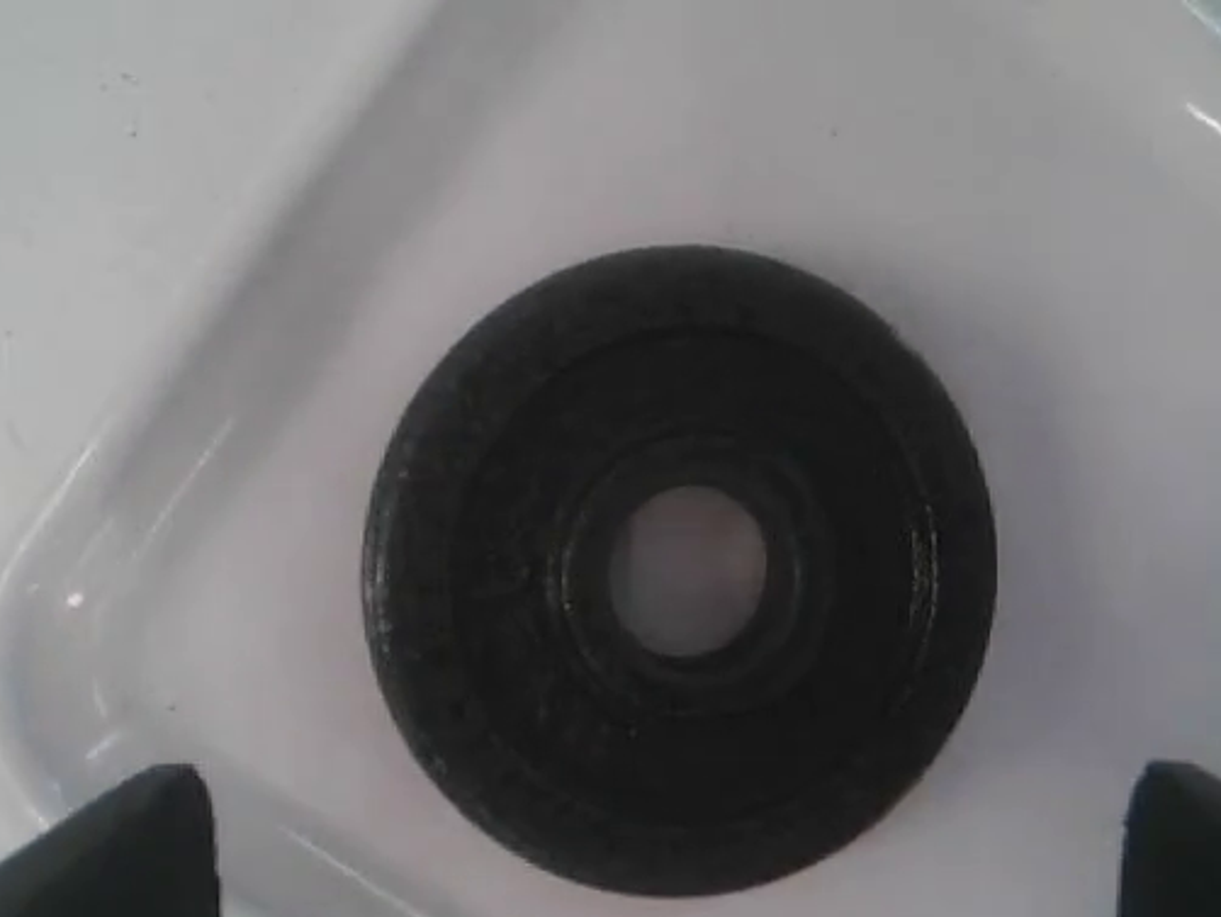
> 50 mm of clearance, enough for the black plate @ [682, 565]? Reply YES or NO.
NO
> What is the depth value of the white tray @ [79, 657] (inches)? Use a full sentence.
The range from the camera to the white tray @ [79, 657] is 6.7 in.
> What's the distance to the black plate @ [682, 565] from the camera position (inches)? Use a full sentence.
The black plate @ [682, 565] has a depth from the camera of 7.2 in.
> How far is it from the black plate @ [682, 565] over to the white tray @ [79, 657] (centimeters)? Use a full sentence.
Measured in 3D, the distance from the black plate @ [682, 565] to the white tray @ [79, 657] is 8.7 cm.
